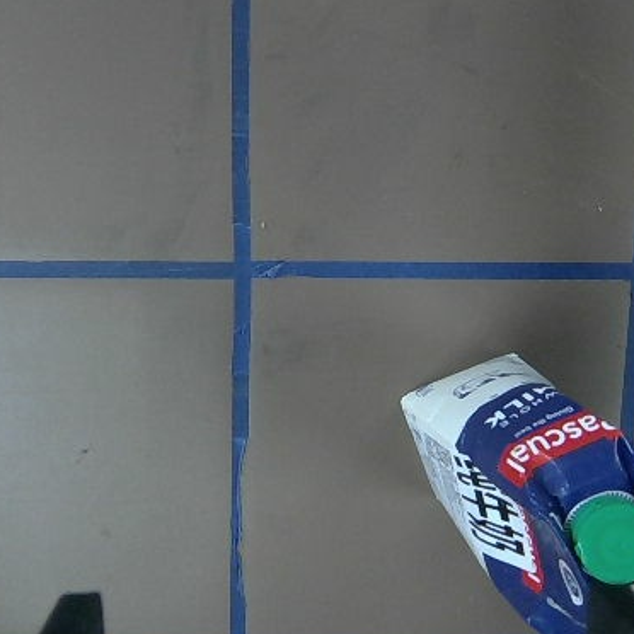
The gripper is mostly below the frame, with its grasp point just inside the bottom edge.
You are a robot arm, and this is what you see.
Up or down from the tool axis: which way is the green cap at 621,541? Down
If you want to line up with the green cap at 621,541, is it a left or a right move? Right
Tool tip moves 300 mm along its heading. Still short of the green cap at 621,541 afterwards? No
